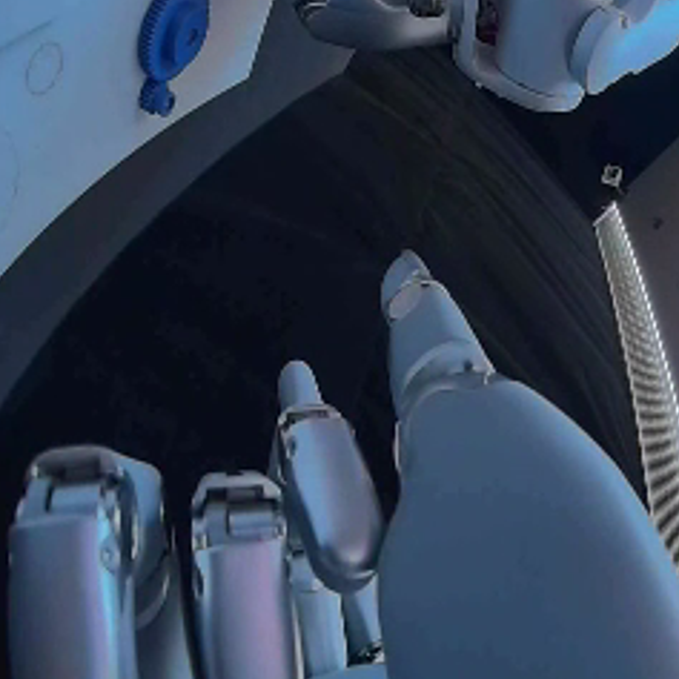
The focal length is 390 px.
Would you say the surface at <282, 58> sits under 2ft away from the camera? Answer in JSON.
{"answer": true}

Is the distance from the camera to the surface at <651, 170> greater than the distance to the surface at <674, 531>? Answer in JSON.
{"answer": true}

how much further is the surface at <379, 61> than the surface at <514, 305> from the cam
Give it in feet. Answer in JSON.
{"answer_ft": 1.3}

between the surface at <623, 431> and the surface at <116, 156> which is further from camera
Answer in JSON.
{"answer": "surface at <623, 431>"}

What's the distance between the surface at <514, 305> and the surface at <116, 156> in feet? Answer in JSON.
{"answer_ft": 4.1}

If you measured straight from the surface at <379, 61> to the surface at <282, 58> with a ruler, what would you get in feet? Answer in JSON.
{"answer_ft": 4.7}

